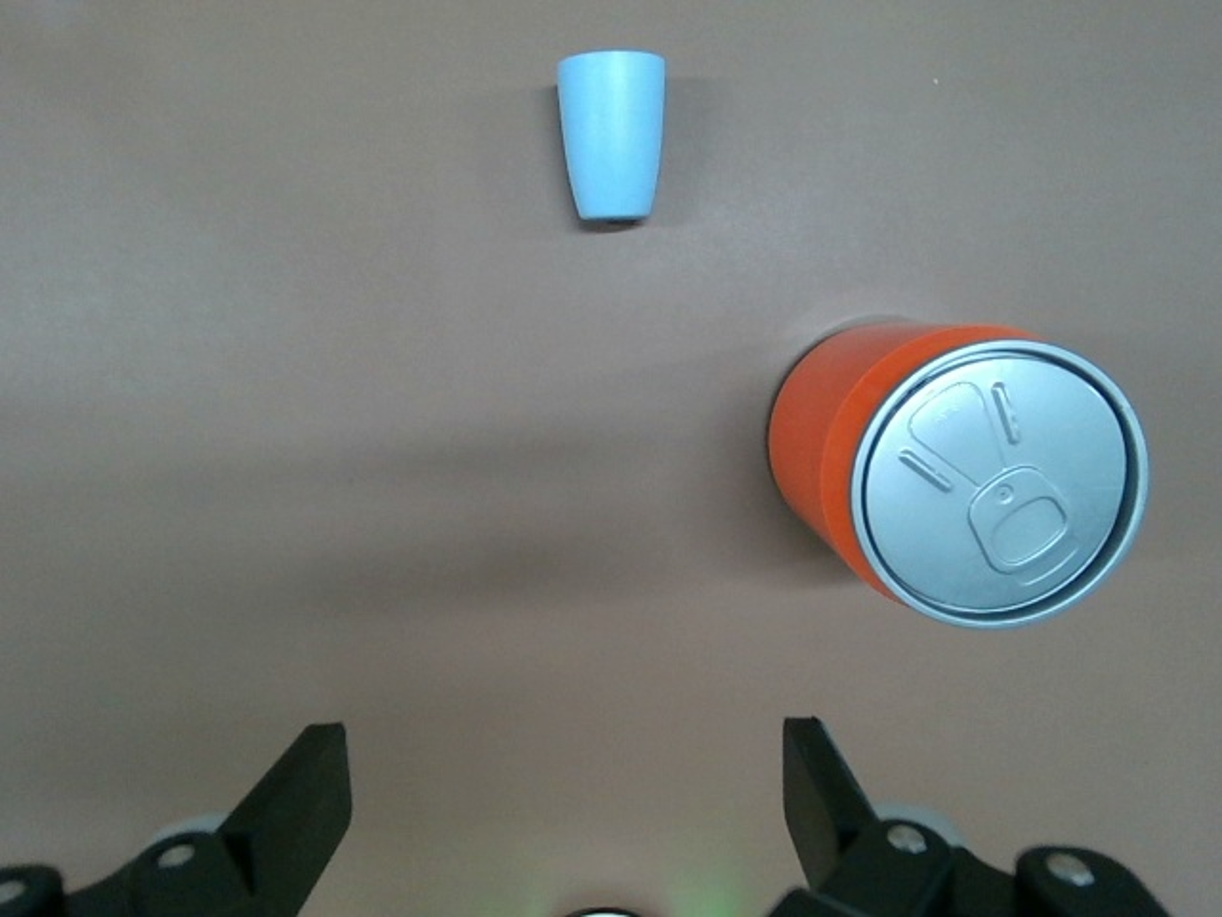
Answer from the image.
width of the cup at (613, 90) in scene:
6.9 cm.
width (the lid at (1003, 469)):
16.4 cm.
